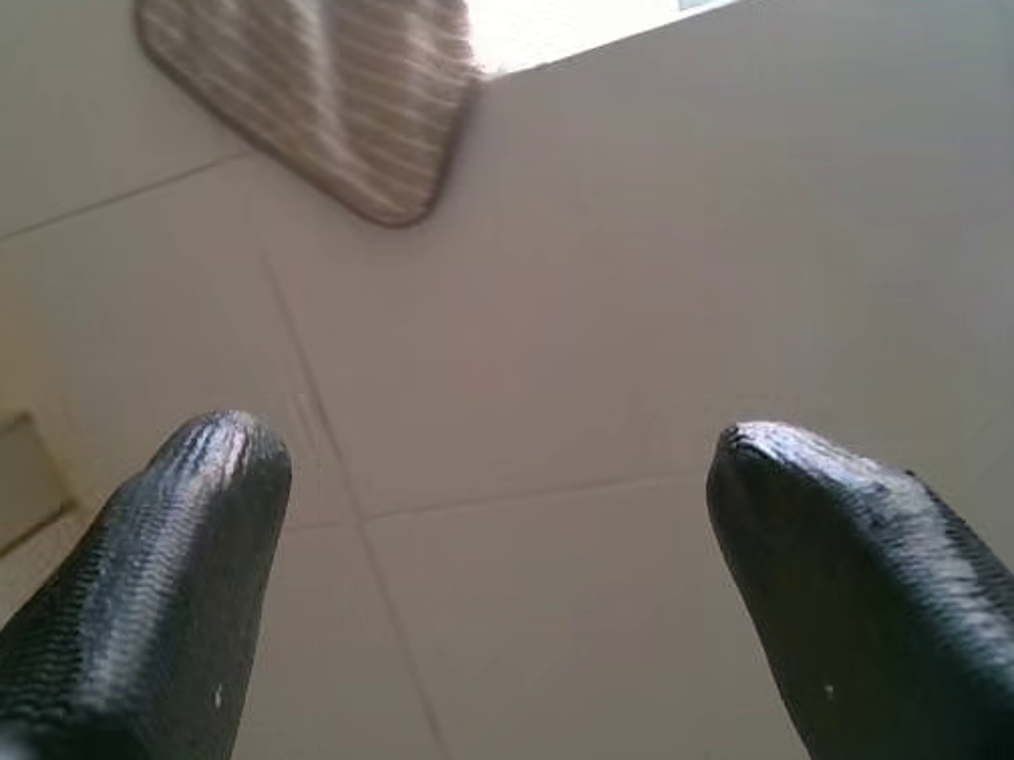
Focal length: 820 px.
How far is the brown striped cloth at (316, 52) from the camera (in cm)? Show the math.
Real size ≈ 17.5 cm
Opposite edges: (147, 52), (471, 52)
Size in pixels = 471 − 147 = 324 px
Depth = focal length × real size / size in pixels = 820 × 17.5 / 324 = 44.3 cm
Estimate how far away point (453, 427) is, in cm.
48.9
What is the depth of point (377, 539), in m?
0.54
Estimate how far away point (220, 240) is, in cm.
49.0
